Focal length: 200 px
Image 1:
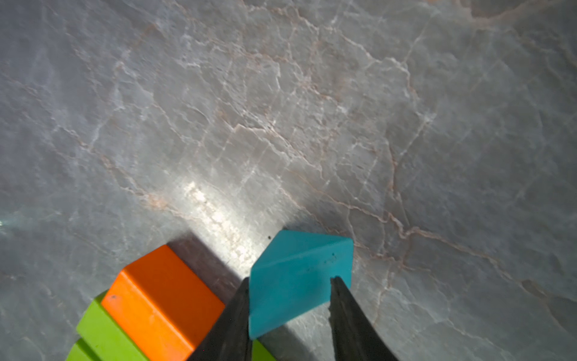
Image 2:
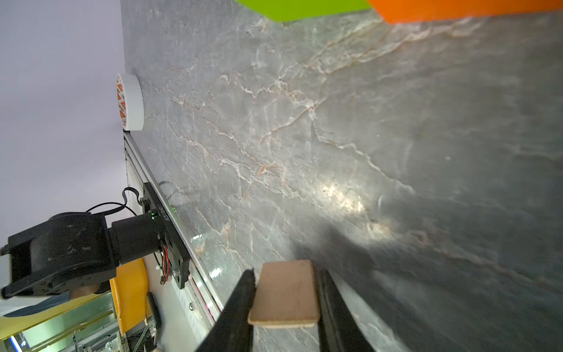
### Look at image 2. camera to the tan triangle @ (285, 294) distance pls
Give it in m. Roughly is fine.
0.08 m

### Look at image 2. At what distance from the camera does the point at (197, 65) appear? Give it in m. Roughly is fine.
0.18 m

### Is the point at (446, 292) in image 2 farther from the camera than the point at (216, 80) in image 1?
nope

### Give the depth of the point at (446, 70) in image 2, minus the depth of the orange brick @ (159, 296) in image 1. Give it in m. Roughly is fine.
-0.05 m

